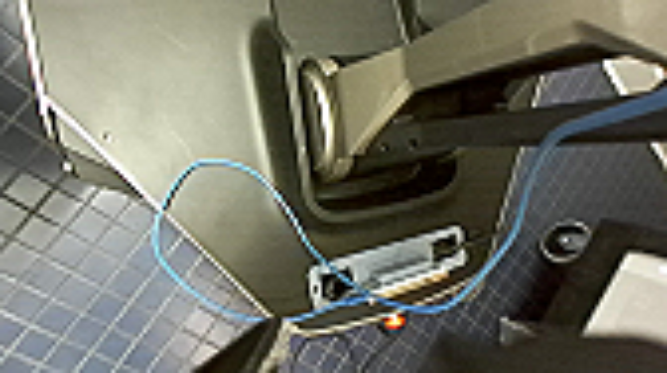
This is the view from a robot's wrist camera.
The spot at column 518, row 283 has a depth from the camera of 104 centimeters.
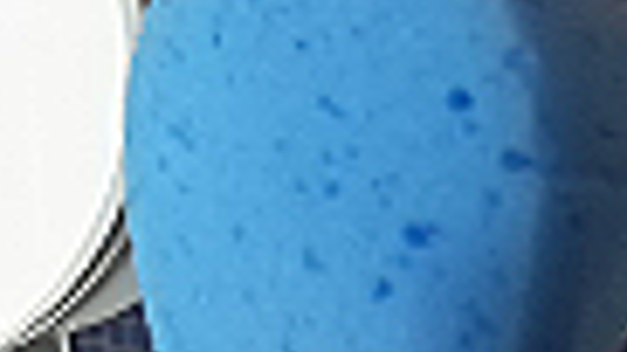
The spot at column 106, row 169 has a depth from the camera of 25 centimeters.
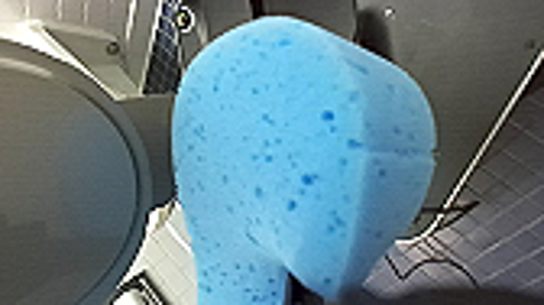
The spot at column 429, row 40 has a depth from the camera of 37 centimeters.
